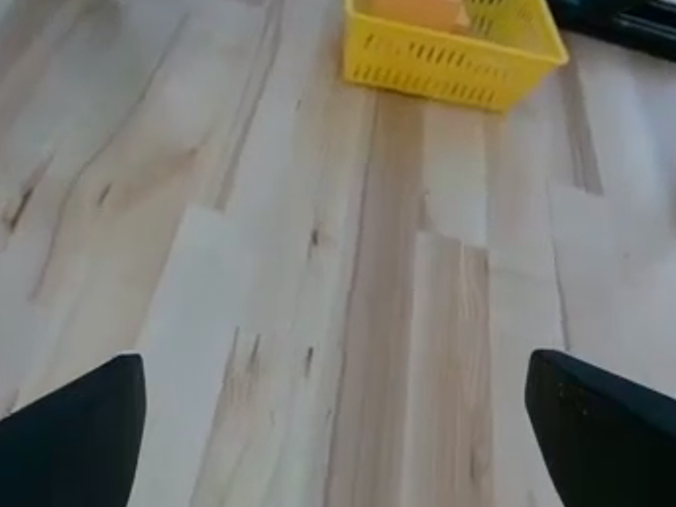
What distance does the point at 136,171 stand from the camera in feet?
1.146

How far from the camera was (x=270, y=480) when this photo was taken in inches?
10.37

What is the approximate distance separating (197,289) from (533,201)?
23.3 cm

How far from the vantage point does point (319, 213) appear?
369 millimetres

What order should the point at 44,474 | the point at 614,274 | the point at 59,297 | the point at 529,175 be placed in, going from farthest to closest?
1. the point at 529,175
2. the point at 614,274
3. the point at 59,297
4. the point at 44,474

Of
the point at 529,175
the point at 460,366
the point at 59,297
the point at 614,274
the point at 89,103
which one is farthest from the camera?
the point at 529,175

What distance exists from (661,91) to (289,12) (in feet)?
1.056

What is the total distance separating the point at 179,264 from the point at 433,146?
0.200m

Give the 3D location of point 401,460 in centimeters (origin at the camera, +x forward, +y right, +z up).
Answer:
(28.7, 2.8, -9.3)

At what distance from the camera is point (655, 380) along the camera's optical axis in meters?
0.360

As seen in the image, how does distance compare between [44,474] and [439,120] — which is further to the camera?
[439,120]

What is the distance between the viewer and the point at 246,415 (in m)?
0.279

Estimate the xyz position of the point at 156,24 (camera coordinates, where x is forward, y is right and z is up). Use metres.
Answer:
(0.439, -0.128, 0.160)

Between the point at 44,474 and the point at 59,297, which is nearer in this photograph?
the point at 44,474

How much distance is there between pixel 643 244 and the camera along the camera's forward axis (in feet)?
1.413

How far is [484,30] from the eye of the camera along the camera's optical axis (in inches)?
20.69

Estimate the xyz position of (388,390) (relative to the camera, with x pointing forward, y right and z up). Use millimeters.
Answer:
(308, 23, -66)

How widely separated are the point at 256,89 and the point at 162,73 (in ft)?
0.204

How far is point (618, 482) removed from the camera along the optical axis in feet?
0.278

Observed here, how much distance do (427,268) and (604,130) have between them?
0.230 meters

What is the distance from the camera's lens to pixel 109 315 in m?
0.289

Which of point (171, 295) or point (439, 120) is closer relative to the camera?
point (171, 295)

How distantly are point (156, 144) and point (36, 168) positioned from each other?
0.069m
